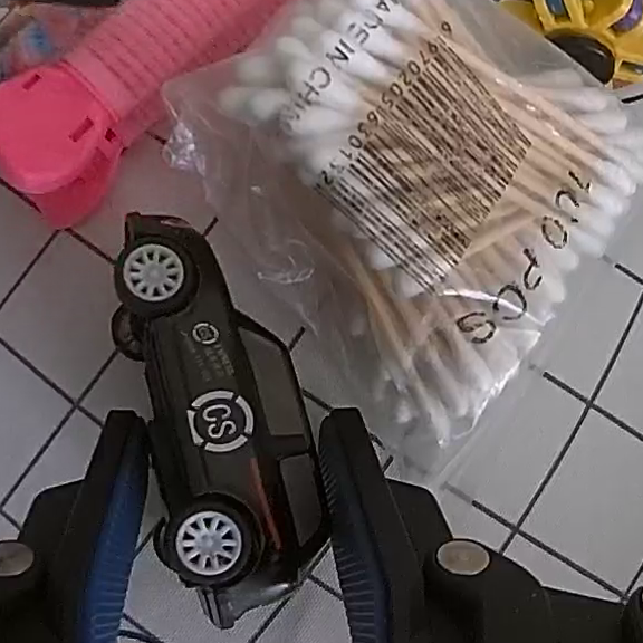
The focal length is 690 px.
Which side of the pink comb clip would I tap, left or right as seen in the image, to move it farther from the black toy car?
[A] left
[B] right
B
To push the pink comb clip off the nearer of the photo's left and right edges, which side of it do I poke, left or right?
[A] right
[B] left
A
